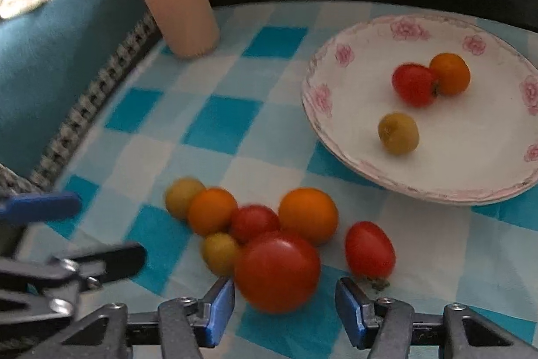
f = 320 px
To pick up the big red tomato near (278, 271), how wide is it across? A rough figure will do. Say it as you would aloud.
four centimetres
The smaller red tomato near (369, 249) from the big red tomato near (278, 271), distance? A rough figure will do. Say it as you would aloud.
five centimetres
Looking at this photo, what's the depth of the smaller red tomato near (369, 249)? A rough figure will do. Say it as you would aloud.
sixteen centimetres
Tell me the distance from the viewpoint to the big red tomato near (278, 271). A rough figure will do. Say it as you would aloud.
fifteen centimetres
